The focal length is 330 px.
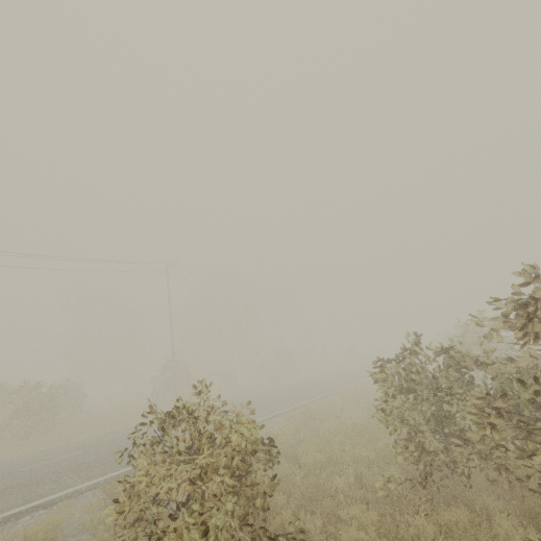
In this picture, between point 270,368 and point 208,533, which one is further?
point 270,368

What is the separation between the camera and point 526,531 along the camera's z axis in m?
4.70

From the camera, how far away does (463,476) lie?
21.0 feet

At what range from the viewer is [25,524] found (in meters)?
6.86

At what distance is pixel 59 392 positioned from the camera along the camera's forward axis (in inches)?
883

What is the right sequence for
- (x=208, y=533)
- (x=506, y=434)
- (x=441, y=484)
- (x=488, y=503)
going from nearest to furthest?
(x=208, y=533) < (x=506, y=434) < (x=488, y=503) < (x=441, y=484)

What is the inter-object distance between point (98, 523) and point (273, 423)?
8741 mm

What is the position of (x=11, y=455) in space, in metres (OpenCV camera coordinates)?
(-11.35, 8.16, 13.90)

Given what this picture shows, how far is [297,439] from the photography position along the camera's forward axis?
11.0 meters

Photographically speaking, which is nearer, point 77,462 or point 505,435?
point 505,435

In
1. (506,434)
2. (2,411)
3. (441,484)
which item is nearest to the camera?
(506,434)

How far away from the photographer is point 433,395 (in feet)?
18.6

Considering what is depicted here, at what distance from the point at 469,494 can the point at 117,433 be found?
14839 mm

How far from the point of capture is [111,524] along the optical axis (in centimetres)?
609

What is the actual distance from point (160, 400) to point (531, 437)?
27.5 m

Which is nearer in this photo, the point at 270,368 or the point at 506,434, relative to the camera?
the point at 506,434

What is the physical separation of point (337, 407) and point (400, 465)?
793cm

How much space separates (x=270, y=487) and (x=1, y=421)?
19493 mm
